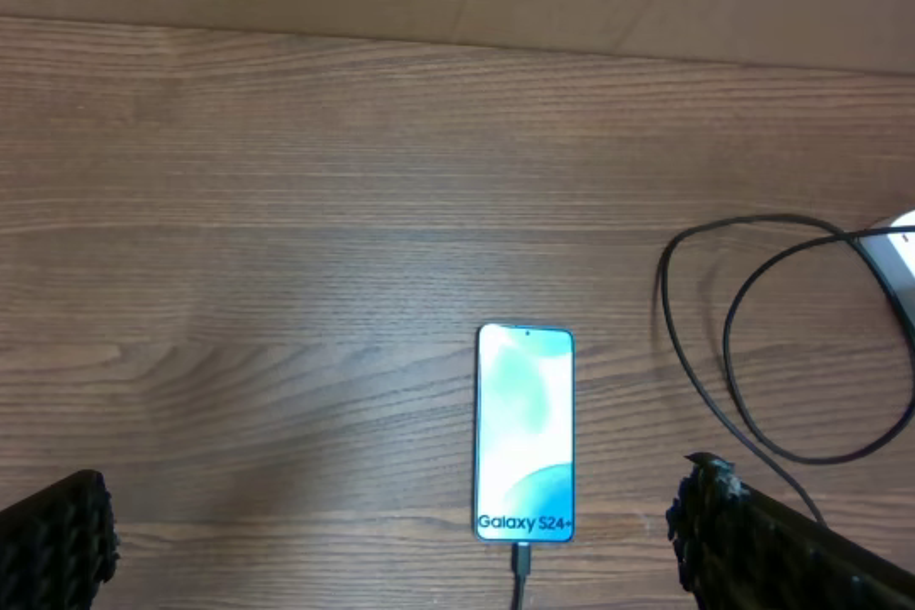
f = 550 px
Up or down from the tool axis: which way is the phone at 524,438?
Down.
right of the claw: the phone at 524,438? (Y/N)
Y.
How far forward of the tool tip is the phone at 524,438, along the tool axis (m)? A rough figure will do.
~0.25 metres.
